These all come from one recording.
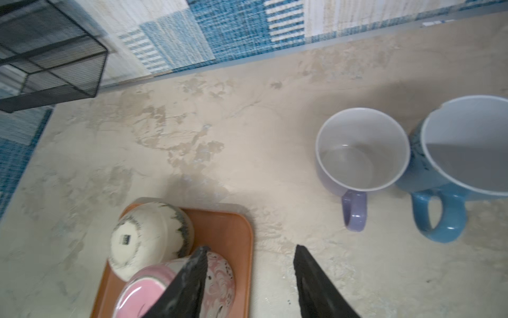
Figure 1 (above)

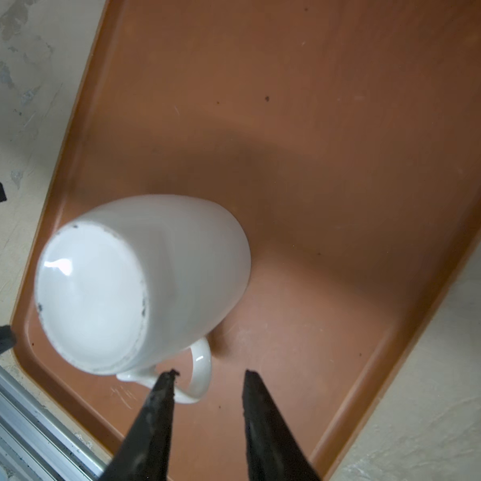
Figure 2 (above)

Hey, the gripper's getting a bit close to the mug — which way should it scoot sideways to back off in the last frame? right
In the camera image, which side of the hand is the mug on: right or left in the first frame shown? right
